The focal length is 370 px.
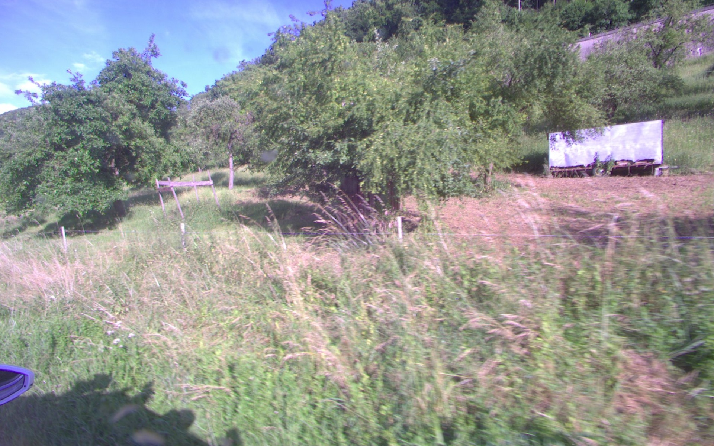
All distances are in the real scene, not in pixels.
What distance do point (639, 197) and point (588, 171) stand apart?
6632 millimetres

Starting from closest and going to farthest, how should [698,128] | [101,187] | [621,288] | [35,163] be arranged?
1. [621,288]
2. [35,163]
3. [101,187]
4. [698,128]

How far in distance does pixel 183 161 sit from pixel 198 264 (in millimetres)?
16170

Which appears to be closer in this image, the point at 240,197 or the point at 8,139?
the point at 8,139

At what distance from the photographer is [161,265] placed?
22.2 feet

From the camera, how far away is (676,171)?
17.7 metres

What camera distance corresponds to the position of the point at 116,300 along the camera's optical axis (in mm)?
5369

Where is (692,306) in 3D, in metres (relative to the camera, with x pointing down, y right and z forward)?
(0.68, 3.11, 3.38)

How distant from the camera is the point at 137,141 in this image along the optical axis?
18.2m

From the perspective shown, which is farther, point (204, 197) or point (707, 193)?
point (204, 197)

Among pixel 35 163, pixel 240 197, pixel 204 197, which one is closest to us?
pixel 35 163

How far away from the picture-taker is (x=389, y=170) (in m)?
7.53

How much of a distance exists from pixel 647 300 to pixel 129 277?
7751 mm

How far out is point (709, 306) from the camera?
3.16m

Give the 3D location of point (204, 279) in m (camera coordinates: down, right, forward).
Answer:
(0.76, -2.44, 5.82)

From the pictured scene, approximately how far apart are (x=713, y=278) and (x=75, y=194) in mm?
22844

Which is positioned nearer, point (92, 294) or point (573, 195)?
point (92, 294)

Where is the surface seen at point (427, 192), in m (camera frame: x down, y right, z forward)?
(-0.67, 1.28, 6.73)

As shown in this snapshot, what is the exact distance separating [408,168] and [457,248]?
8.76 ft

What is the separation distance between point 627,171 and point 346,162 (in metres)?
18.2

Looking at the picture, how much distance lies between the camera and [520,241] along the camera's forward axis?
30.6ft

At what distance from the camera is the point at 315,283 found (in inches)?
204

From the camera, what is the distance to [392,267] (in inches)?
182
